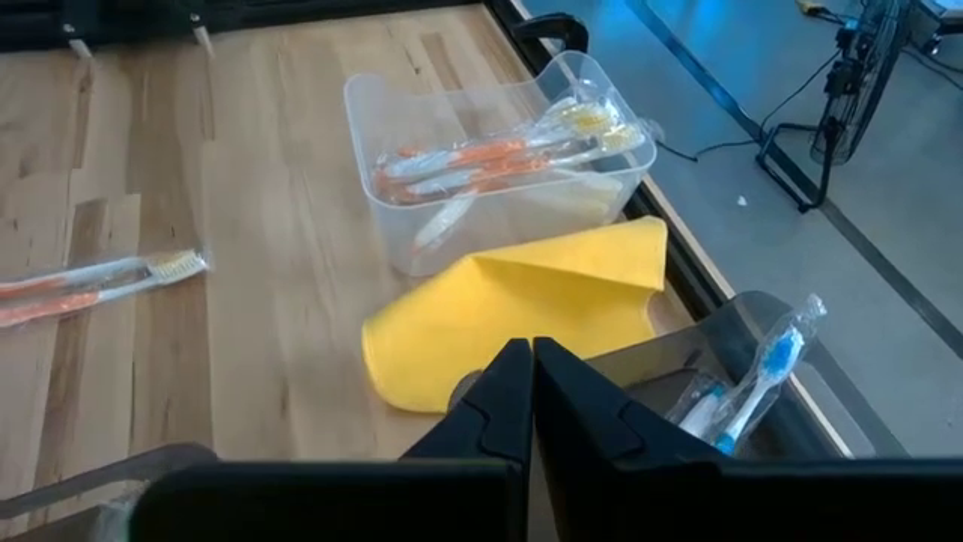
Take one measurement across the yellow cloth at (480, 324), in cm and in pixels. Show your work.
Actual size ≈ 20.2 cm
Edge pixels: (368, 364), (664, 259)
Size in pixels = √((664 − 368)² + (364 − 259)²) = 314 px
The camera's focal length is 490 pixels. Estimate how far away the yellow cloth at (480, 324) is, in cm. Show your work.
Depth = focal length × actual size / size in pixels = 490 × 20.2 / 314 = 31.5 cm
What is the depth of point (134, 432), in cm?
27.4
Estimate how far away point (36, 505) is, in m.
0.184
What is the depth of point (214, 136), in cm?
41.9
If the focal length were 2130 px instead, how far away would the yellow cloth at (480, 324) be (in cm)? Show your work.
Depth = focal length × actual size / size in pixels = 2130 × 20.2 / 314 = 137.0 cm
